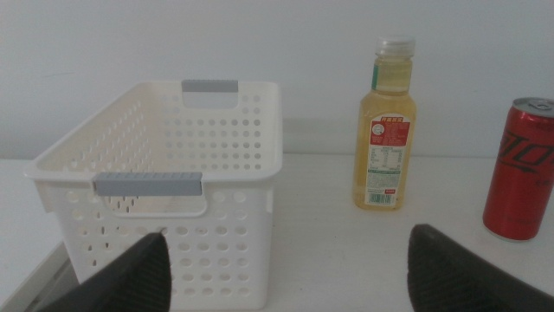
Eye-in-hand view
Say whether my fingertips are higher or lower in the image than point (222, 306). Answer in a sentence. The fingertips are higher in the image.
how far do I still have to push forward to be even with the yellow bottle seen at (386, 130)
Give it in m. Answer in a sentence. Along the gripper's pointing direction, the yellow bottle seen at (386, 130) lies ahead of the fingertips by 0.321 m.
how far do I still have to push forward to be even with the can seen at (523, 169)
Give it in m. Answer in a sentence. Along the gripper's pointing direction, the can seen at (523, 169) lies ahead of the fingertips by 0.263 m.
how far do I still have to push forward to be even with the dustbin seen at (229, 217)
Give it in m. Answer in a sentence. Along the gripper's pointing direction, the dustbin seen at (229, 217) lies ahead of the fingertips by 0.148 m.
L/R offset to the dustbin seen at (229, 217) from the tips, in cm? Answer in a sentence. Taken left-right from the claw, the dustbin seen at (229, 217) is located 3.8 cm to the left.
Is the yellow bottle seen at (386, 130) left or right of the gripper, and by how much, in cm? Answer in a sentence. I need to move sideways to line up with the yellow bottle seen at (386, 130), and the move is 11.9 cm to the right.
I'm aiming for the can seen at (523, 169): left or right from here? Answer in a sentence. Relative to the gripper, the can seen at (523, 169) is on the right.
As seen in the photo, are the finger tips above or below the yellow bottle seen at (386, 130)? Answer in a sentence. The finger tips appear below the yellow bottle seen at (386, 130) in the photo.
